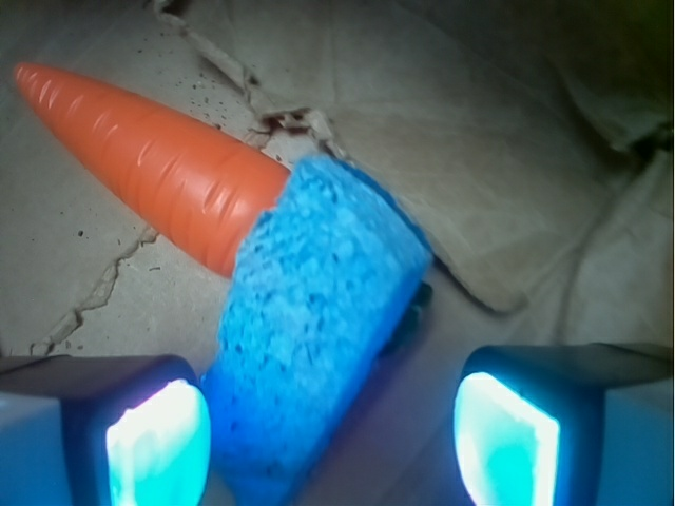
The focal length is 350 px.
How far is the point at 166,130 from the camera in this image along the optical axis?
74mm

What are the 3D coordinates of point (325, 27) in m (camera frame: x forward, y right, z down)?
(0.099, 0.001, -0.068)

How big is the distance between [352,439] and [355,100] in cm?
8.8

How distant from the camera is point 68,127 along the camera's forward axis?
0.262ft

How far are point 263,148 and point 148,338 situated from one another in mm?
59

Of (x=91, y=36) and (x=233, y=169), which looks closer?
(x=233, y=169)

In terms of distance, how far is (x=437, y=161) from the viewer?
89mm

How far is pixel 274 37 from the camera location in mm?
97

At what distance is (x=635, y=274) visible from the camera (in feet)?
0.273

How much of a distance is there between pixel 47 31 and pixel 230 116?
72 mm

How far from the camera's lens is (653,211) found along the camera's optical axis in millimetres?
83

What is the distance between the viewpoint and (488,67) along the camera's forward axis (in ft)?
0.310

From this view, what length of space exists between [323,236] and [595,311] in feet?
0.254

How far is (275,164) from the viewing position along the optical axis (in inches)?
2.88

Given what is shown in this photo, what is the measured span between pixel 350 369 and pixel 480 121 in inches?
3.03

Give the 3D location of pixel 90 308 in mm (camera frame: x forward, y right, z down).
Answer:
(90, -62, 13)

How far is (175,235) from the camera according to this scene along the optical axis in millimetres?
74

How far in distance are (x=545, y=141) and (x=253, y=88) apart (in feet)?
0.262

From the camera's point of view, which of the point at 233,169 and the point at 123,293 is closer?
the point at 233,169

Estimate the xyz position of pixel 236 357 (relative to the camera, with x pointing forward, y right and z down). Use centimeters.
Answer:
(6.0, -1.5, 1.7)

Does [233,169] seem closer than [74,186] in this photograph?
Yes
